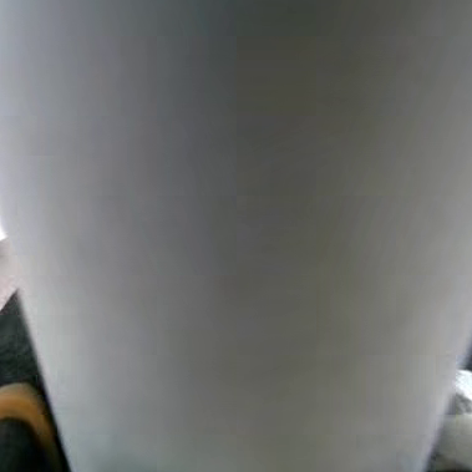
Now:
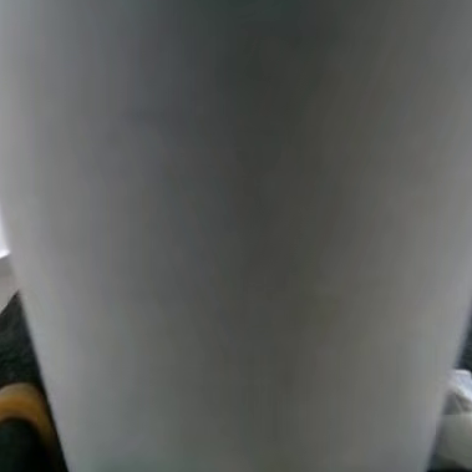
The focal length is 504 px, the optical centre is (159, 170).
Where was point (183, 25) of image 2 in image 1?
out of view
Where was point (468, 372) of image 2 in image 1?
on the gripper
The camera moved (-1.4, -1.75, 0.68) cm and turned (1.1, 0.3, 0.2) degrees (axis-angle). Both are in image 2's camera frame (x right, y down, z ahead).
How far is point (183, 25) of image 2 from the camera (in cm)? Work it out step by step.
Same point in image 1: out of view, so can't triangulate
Estimated depth ≈ 4.8 cm
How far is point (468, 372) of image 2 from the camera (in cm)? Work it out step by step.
Same point in image 1: it moves with the camera, so can't triangulate
Estimated depth ≈ 6.9 cm
